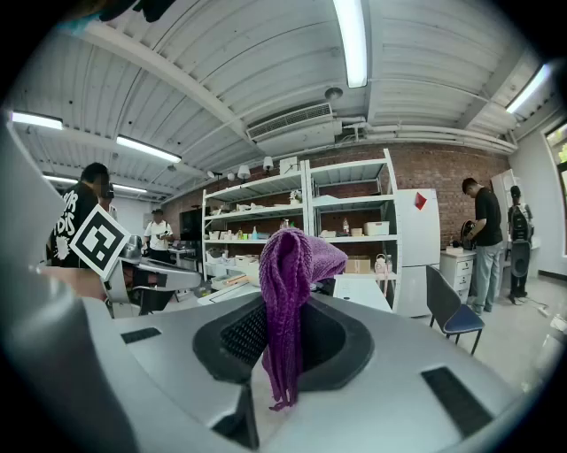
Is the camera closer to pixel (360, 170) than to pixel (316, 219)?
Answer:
yes
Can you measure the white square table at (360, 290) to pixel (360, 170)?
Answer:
5.0 ft
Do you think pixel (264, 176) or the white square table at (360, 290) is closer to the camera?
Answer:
the white square table at (360, 290)
